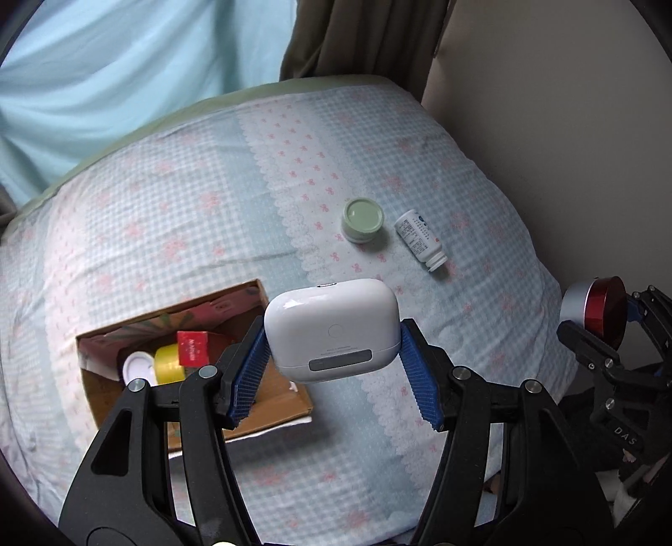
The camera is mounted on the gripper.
the rounded white plastic case near <332, 330> camera range = 0.098 metres
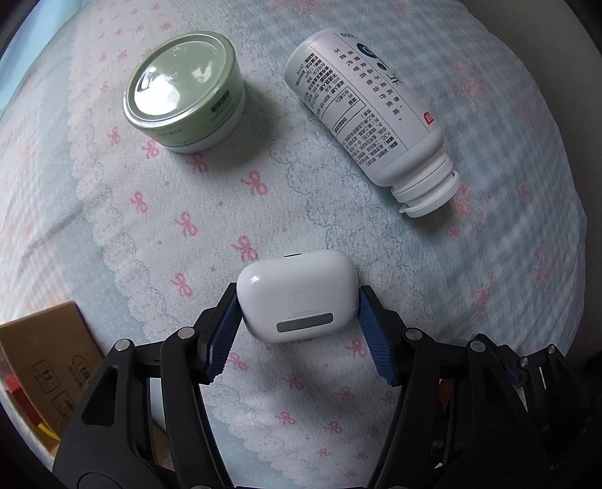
the surface at <370, 140> camera range = 0.095 metres
